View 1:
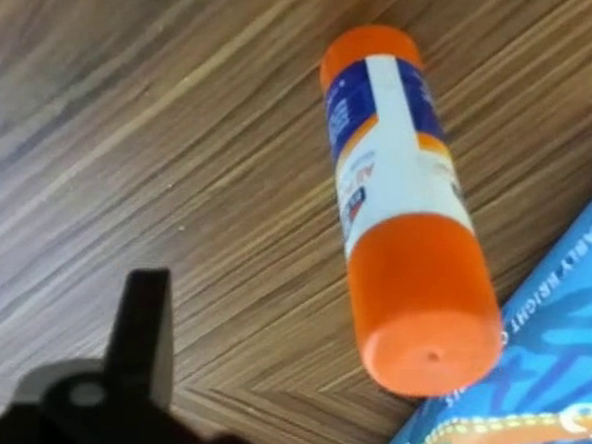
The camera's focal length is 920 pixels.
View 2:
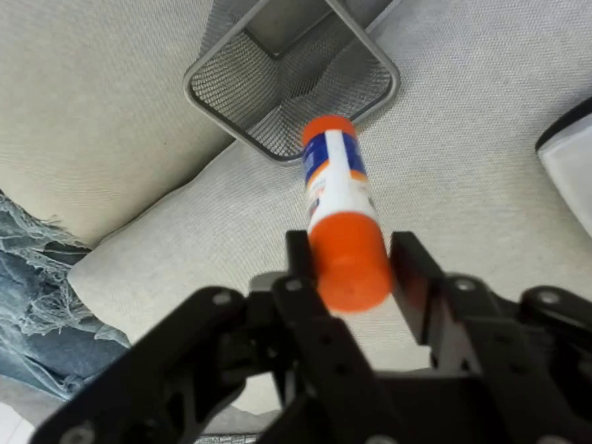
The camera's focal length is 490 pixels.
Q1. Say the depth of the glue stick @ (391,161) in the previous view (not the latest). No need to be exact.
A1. I'd estimate 20 centimetres.

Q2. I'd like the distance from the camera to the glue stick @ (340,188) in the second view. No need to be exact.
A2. I'd say 19 centimetres.

